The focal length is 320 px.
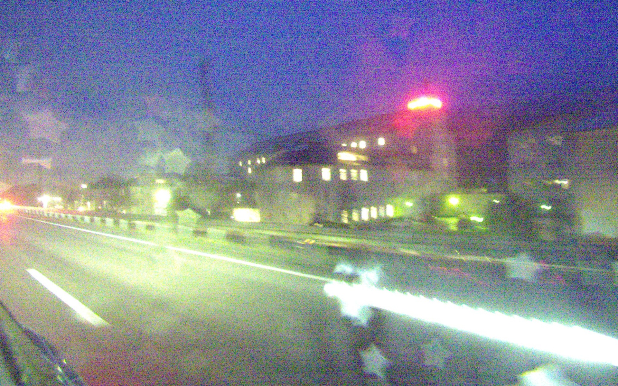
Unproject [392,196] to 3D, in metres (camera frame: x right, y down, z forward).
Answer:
(17.98, 0.80, 65.59)

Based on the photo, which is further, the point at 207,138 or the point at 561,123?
the point at 561,123

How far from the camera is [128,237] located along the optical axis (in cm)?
1310

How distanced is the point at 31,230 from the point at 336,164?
134 feet

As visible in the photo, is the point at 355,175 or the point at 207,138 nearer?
the point at 207,138

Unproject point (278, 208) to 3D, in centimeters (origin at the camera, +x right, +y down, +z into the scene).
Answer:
(-429, 266, 5328)

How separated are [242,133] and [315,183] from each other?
2929 centimetres

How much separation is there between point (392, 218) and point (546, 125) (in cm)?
3490

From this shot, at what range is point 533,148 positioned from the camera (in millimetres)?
64853

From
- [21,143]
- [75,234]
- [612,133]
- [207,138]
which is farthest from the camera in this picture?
[612,133]

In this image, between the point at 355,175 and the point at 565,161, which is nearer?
the point at 355,175

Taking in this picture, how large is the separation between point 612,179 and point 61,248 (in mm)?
36423

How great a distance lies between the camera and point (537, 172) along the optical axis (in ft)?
212

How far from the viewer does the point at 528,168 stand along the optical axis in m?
65.6

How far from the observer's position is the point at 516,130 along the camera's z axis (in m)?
66.6

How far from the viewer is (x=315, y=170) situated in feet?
160

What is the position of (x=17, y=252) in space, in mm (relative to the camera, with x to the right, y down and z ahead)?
(-8439, 1734, 9455)

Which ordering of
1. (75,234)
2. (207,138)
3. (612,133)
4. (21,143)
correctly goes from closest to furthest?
1. (21,143)
2. (75,234)
3. (207,138)
4. (612,133)

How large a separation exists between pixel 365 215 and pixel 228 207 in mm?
29886

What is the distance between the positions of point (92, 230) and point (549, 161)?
75.8 meters

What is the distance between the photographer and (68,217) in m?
22.2

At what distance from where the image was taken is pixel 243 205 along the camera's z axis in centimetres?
6594

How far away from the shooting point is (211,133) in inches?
715
